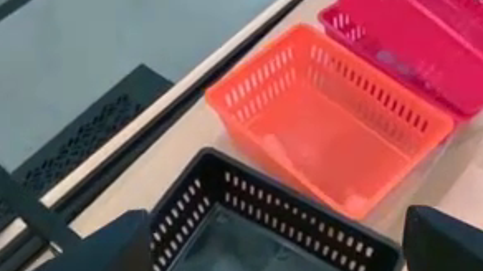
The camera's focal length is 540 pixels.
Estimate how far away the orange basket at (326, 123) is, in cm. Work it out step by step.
Physical size: about 16.4 cm
Edge pixels: (238, 64), (406, 173)
Apparent size = sqrt((406 - 238)^2 + (173 - 64)^2) = 200 px
Distance from the camera = focal length * physical size / apparent size = 540 * 16.4 / 200 = 44.3 cm
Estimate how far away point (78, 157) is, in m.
0.847
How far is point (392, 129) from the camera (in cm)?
43.6
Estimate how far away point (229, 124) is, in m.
0.422
